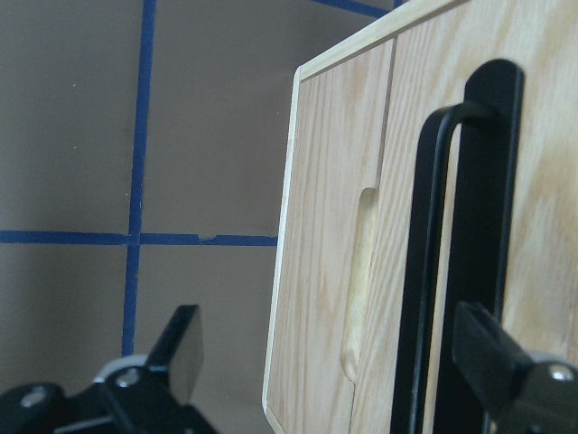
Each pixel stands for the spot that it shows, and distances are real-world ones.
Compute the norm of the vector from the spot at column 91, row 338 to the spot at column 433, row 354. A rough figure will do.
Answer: roughly 29 centimeters
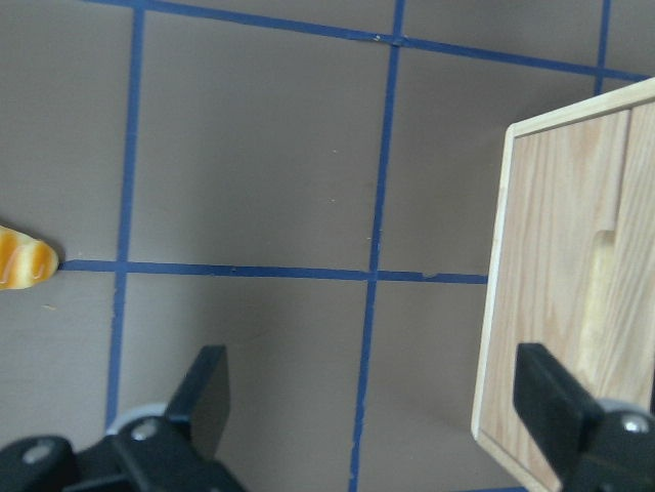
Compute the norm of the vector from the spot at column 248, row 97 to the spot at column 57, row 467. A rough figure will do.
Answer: roughly 40 centimeters
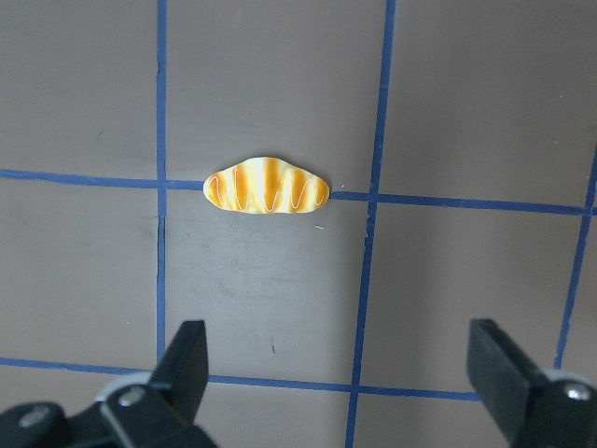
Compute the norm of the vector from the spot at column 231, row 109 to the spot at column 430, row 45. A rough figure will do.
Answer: roughly 22 centimeters
